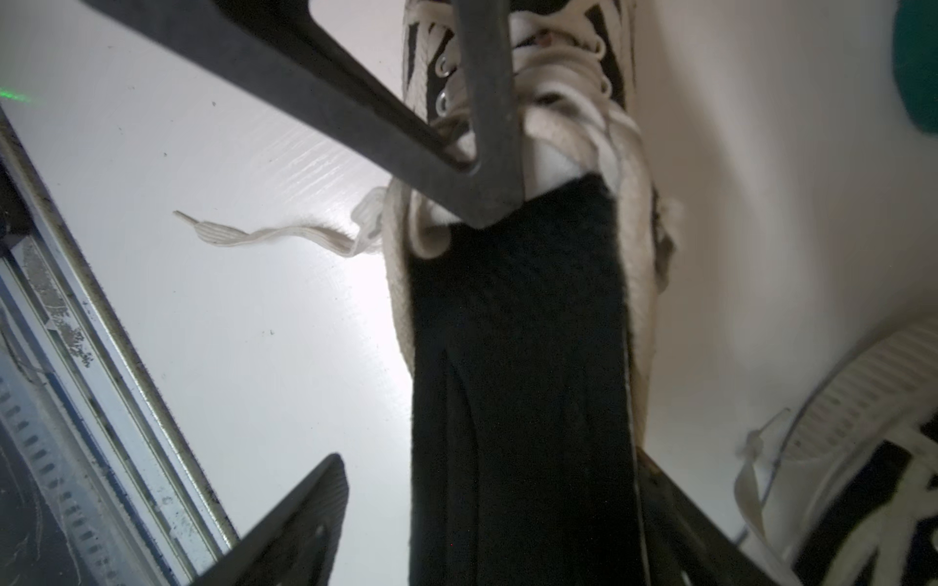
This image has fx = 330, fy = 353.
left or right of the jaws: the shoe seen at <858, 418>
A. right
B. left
A
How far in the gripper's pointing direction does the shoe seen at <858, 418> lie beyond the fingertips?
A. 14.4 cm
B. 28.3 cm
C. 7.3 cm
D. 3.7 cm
D
